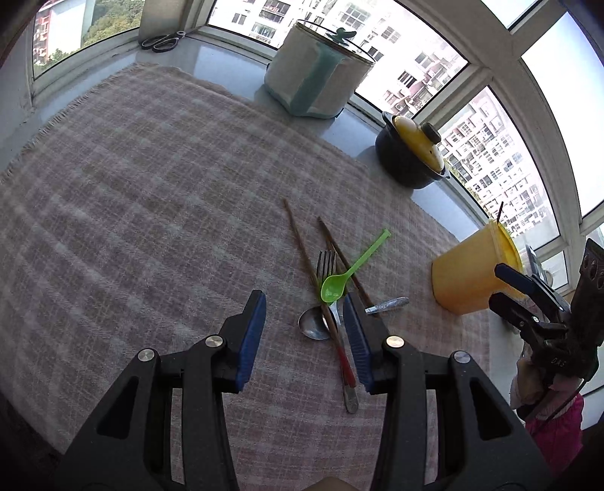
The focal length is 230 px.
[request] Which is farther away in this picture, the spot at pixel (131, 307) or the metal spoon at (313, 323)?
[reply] The metal spoon at (313, 323)
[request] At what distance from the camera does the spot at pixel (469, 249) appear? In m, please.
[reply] 0.288 m
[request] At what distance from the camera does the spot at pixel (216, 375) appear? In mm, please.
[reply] 63 mm
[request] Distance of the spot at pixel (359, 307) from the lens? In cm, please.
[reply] 10.0 cm
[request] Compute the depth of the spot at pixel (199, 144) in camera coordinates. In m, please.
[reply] 0.247 m
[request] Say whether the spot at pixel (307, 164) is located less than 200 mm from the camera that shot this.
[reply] No
